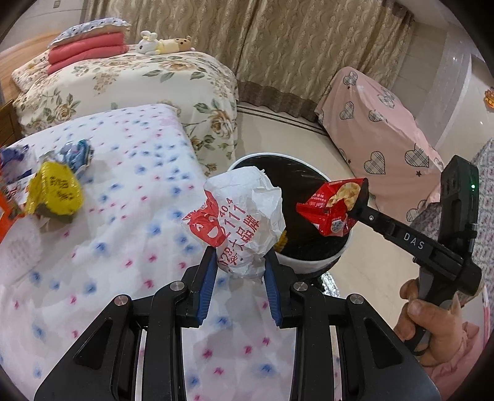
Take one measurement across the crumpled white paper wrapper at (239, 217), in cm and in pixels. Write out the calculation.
Physical span ≈ 6.1 cm
Opposite edges: (217, 256), (265, 174)
Span in pixels = √((265 − 217)² + (256 − 174)²) = 95 px
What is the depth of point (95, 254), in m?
0.122
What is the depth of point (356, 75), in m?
1.253
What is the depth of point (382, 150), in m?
1.041
